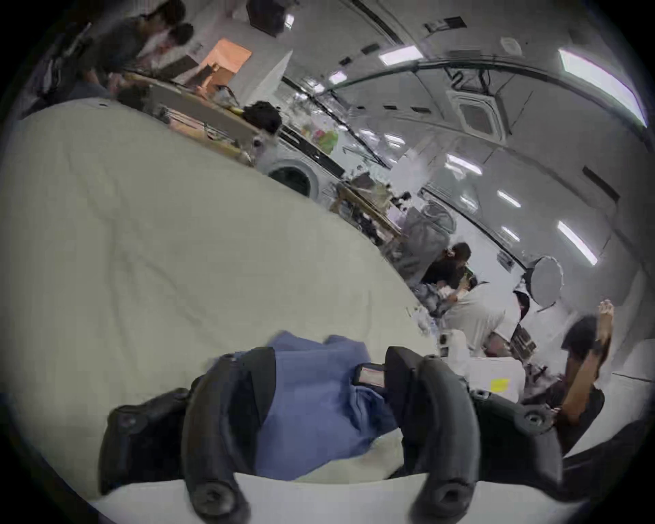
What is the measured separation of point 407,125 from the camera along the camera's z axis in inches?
245.01

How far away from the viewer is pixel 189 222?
0.936ft

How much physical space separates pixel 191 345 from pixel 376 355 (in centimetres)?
34.0

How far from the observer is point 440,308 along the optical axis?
1349 mm

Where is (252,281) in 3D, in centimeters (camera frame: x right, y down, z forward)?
(-12.3, 3.0, 30.1)

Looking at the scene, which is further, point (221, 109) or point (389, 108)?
point (389, 108)

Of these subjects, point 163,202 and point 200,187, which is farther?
point 200,187

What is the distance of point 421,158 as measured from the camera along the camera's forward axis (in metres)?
5.721

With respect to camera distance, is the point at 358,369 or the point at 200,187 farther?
the point at 200,187

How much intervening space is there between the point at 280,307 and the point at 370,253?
825mm

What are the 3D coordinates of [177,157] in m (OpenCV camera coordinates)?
(-0.449, -0.315, 0.408)

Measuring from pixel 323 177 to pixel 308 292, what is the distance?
1.163 metres

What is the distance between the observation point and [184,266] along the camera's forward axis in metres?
0.221

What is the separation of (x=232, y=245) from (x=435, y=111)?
8.262 meters

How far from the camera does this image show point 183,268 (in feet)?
0.715

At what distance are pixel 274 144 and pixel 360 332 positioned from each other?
1.193m

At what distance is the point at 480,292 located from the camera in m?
1.121

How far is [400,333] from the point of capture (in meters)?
0.528

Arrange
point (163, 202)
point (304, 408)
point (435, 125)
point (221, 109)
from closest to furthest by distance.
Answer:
point (304, 408)
point (163, 202)
point (221, 109)
point (435, 125)

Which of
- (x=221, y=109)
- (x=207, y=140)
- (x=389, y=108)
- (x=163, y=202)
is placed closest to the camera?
(x=163, y=202)

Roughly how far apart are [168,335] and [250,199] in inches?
18.77

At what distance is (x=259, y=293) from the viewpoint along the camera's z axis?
0.963 ft

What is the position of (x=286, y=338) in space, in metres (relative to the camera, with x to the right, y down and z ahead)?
(-0.059, 0.107, 0.258)
